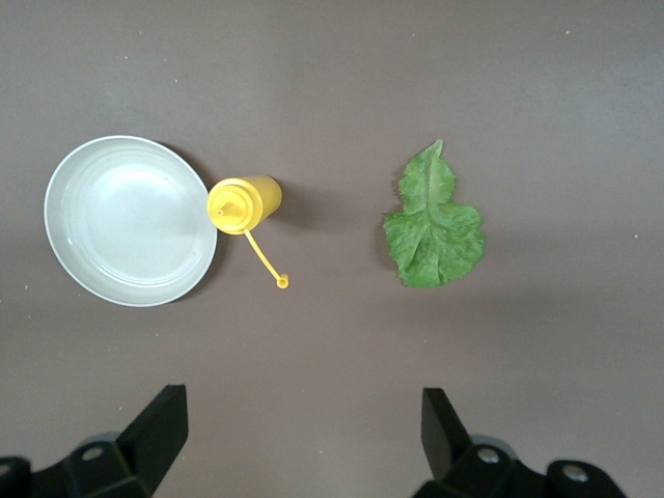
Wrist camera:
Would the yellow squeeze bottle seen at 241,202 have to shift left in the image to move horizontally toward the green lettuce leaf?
No
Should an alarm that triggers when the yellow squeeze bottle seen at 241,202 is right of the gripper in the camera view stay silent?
Yes
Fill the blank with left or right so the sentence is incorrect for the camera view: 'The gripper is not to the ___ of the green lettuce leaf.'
Left
